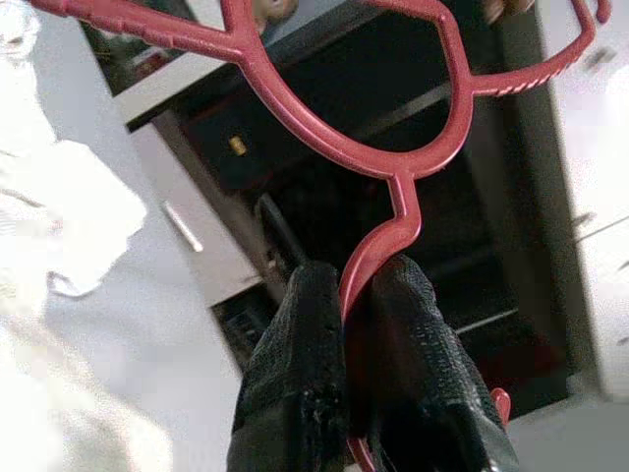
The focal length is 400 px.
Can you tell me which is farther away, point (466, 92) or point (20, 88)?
Point (20, 88)
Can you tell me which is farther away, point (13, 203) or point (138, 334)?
Point (138, 334)
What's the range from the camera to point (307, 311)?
About 69 millimeters
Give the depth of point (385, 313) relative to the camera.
About 72 millimeters
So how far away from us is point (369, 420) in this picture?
About 72 millimeters
